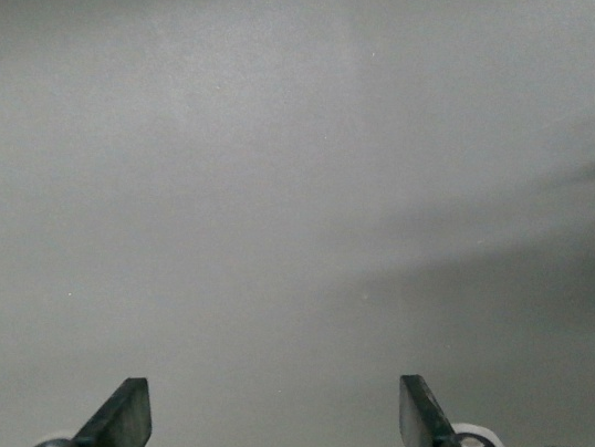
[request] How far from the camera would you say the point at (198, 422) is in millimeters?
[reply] 610 mm
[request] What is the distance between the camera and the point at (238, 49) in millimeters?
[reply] 498 mm
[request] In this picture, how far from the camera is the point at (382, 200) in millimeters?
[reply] 522 mm
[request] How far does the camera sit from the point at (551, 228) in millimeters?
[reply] 512 mm
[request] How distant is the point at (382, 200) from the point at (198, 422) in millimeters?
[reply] 410 mm
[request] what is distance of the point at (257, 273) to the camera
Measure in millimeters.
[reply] 555 mm
